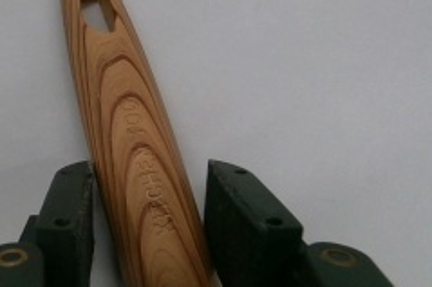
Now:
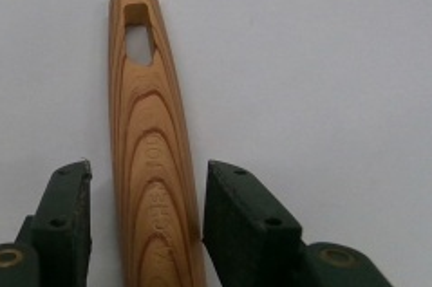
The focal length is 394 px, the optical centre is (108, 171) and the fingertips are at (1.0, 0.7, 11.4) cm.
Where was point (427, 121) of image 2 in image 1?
[427, 126]
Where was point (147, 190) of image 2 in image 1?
[133, 157]
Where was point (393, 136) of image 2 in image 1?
[391, 137]
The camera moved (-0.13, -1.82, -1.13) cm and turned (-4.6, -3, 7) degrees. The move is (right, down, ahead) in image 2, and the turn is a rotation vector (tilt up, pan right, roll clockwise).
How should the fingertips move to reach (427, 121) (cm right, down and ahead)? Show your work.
Same point in image 1: (427, 126)
Lens distortion: small
Without the rotation = (427, 126) rotated by (4.6, 3, -7) degrees = (458, 48)
Disparity in y = 48 - 121 = -73 px
Pixels from centre = 48 - 171 = -123 px
Depth = (focal length × move down - pixels from centre × move ahead) / disparity = (394 × (-1.82) - (-123) × (-1.13)) / (-73) = (-717.08 - 138.99) / (-73) = -856.07 / (-73) = 11.7 cm
Right of the camera = (x - centre x) × depth / focal length = (427 - 108) × 11.7 / 394 = 9.5 cm
Down from the camera = (y - centre y) × depth / focal length = (121 - 171) × 11.7 / 394 = -1.5 cm
Offset = (right, down, depth) - fingertips = (9.5, -1.5, 11.7) - (1.0, 0.7, 11.4) = (8.5, -2.2, 0.3) cm
Is that point where the fingertips would close? no
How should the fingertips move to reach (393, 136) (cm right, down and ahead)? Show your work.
Same point in image 1: (391, 137)
Lens distortion: small
Without the rotation = (391, 137) rotated by (4.6, 3, -7) degrees = (419, 65)
Disparity in y = 65 - 136 = -71 px
Pixels from centre = 65 - 171 = -106 px
Depth = (focal length × move down - pixels from centre × move ahead) / disparity = (394 × (-1.82) - (-106) × (-1.13)) / (-71) = (-717.08 - 119.78) / (-71) = -836.86 / (-71) = 11.8 cm
Right of the camera = (x - centre x) × depth / focal length = (393 - 108) × 11.8 / 394 = 8.5 cm
Down from the camera = (y - centre y) × depth / focal length = (136 - 171) × 11.8 / 394 = -1.0 cm
Offset = (right, down, depth) - fingertips = (8.5, -1.0, 11.8) - (1.0, 0.7, 11.4) = (7.5, -1.7, 0.4) cm
Is that point where the fingertips would close? no
